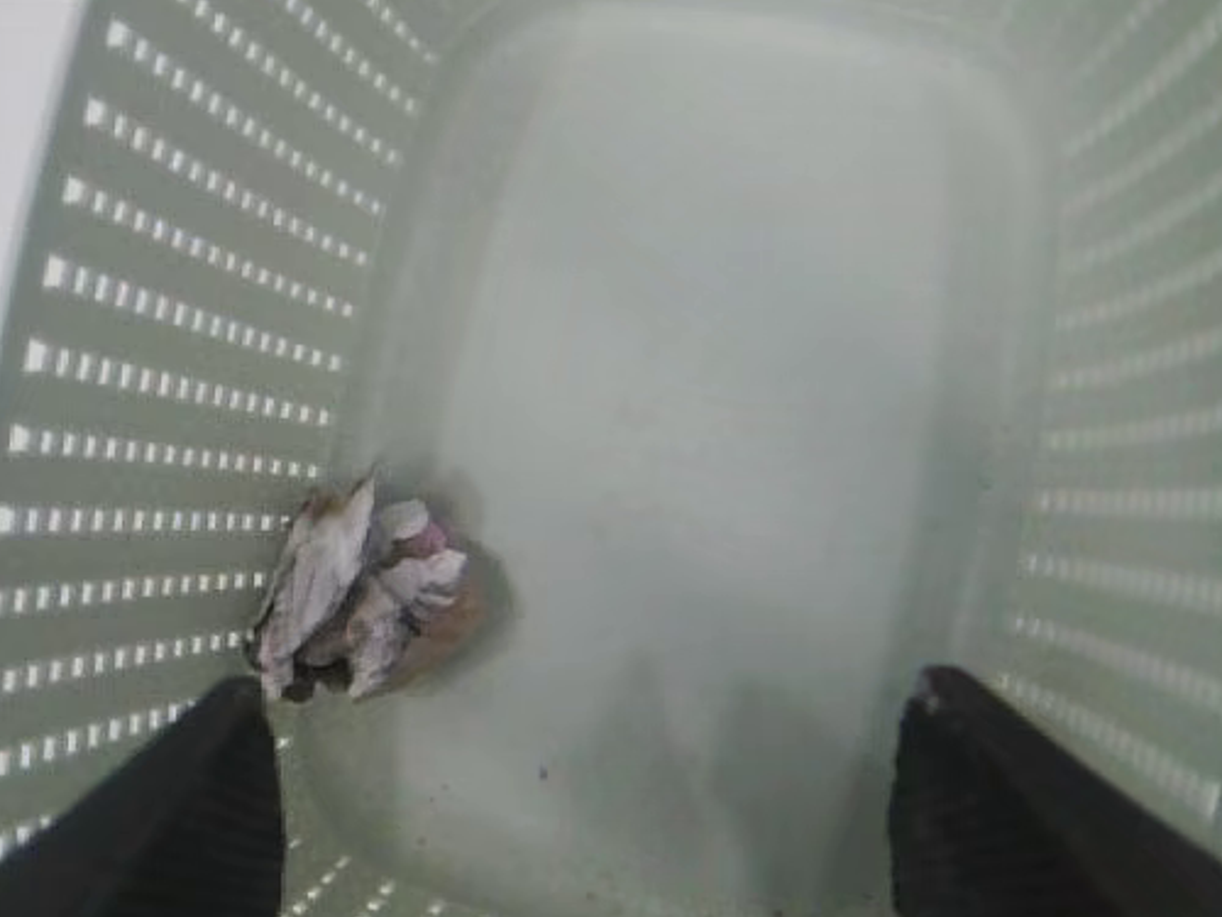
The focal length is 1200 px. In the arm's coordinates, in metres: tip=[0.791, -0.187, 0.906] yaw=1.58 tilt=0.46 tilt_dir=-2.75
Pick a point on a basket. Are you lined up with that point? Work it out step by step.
Basket: at (834, 292)
Going straight down, the gripper lands at: (674, 586)
Offset right in the image ≈ 0.031 m
Offset up in the image ≈ 0.056 m
Image right, in the arm's axes = (cos(yaw), sin(yaw)) = (cos(1.58), sin(1.58)) = (-0.009, 1.000)
Image up, in the arm's axes = (-sin(yaw), cos(yaw)) = (-1.000, -0.009)
Move = offset right × image right + offset up × image up = 0.031 × (-0.009, 1.000) + 0.056 × (-1.000, -0.009) = (-0.056, 0.030) m
Target = tip + move = (0.791, -0.187) + (-0.056, 0.030) = (0.735, -0.157) m
Length of the move = √((-0.056)² + 0.030²) = 0.064 m
Lined up (within 0.02 m)? 0.064 ≥ 0.02, so no
